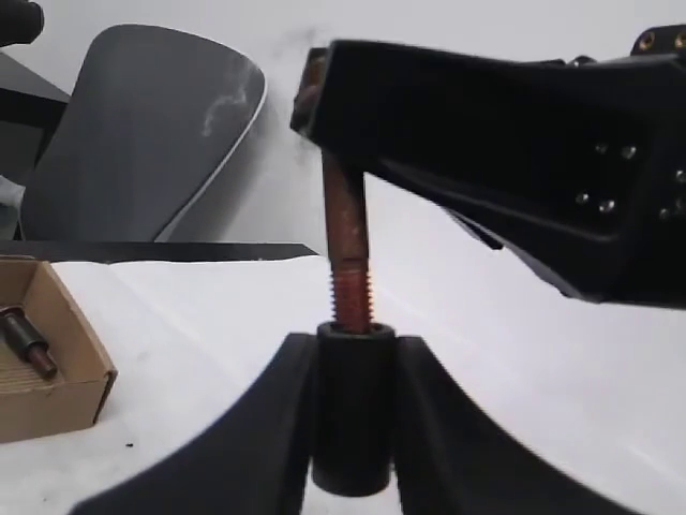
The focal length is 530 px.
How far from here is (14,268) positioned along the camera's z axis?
40.5cm

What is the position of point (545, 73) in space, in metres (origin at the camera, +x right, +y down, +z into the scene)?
(0.039, -0.032, 0.105)

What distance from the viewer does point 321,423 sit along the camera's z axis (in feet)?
0.36

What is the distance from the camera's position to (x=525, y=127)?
4.11 inches

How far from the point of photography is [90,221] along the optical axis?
3.171 ft

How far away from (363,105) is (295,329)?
1.499ft

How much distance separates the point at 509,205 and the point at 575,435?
53.6cm

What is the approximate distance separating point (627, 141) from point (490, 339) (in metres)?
0.64

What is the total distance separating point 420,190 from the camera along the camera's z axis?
0.349 ft

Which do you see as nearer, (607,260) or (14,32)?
(607,260)

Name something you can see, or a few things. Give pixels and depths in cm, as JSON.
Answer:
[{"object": "sleeve", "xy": [355, 413], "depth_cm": 10.7}, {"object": "bolt", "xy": [346, 240], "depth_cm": 11.1}]

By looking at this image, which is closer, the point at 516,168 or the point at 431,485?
the point at 431,485

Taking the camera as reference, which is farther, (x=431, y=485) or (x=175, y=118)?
(x=175, y=118)

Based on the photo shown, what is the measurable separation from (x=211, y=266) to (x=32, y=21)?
619 millimetres

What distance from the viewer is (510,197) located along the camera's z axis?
0.11 metres

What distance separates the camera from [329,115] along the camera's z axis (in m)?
0.10

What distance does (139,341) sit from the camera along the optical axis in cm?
42.5

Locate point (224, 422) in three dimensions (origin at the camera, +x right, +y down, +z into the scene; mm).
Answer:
(-18, 28, 80)
